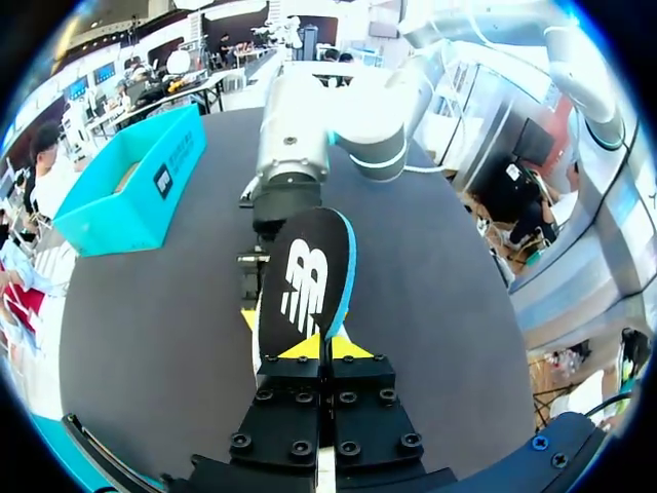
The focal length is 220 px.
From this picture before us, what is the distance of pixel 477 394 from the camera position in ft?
0.706

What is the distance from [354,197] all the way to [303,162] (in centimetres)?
19.4

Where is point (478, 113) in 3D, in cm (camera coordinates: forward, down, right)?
(155.9, -149.6, 164.8)

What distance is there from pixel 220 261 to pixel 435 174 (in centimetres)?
54.6

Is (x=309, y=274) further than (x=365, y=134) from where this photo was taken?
No

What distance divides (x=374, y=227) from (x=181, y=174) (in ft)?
1.372

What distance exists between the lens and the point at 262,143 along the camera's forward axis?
247 millimetres

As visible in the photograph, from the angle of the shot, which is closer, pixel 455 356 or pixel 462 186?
pixel 455 356

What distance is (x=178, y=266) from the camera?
11.58 inches

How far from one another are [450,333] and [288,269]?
0.273m

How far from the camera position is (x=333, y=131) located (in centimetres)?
27.6

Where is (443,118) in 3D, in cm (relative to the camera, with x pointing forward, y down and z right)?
(162.9, -131.8, 116.2)

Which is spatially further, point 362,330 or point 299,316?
point 362,330

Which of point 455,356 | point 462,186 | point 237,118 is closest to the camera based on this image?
point 455,356

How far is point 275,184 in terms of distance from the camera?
0.229m

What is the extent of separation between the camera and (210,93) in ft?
4.735

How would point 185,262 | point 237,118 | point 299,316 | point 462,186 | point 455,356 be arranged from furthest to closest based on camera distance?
point 462,186 > point 237,118 > point 185,262 > point 455,356 > point 299,316

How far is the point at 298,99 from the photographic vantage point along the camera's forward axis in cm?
24.5

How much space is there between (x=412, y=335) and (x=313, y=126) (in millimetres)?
310

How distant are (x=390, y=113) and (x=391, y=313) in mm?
279

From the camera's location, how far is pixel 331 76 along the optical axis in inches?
53.25

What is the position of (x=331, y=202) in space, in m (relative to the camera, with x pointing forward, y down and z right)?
(0.398, -0.091, 0.008)

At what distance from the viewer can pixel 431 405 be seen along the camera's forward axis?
0.700 ft
